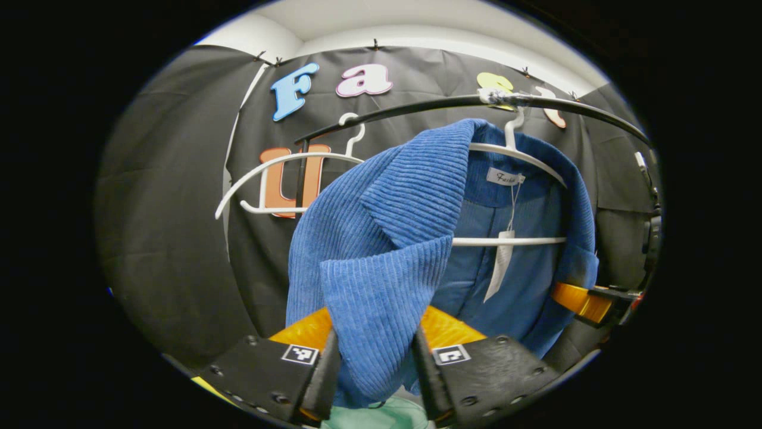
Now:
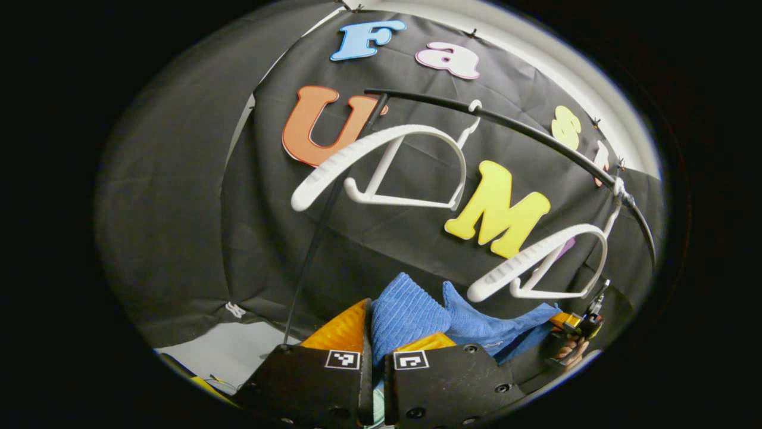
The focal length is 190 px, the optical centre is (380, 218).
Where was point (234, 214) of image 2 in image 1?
[248, 274]
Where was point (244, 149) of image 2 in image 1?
[237, 218]
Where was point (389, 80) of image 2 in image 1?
[323, 123]
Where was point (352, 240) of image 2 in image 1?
hidden
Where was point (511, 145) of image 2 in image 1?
hidden
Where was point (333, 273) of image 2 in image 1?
hidden
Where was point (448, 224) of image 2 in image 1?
hidden
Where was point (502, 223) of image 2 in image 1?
hidden
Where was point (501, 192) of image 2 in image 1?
hidden
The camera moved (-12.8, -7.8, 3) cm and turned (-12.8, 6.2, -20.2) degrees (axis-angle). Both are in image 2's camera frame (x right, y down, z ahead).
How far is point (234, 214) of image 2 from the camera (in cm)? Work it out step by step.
In image 1: (248, 274)
Lens distortion: too large to triangulate
Depth ≈ 61.0 cm
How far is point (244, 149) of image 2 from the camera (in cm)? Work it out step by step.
In image 1: (237, 218)
Lens distortion: too large to triangulate
Depth ≈ 52.2 cm
